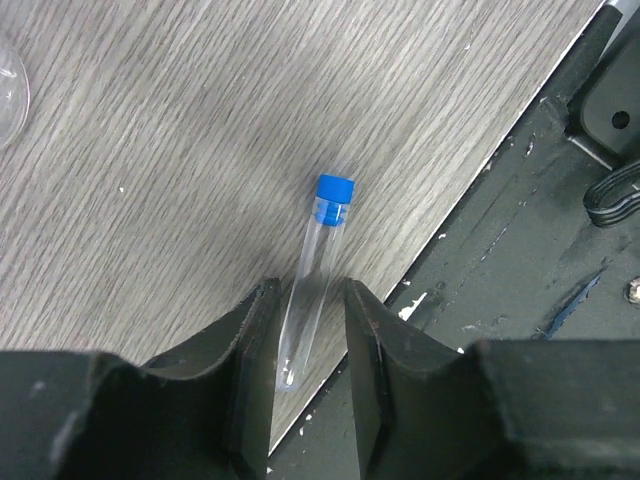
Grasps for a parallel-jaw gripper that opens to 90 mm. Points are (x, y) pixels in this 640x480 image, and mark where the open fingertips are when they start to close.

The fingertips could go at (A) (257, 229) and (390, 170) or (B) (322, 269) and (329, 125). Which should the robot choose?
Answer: B

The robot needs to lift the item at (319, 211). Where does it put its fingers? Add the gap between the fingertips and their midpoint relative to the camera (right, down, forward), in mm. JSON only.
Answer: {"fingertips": [[324, 153], [334, 243]], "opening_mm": 33, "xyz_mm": [3, -16, 146]}

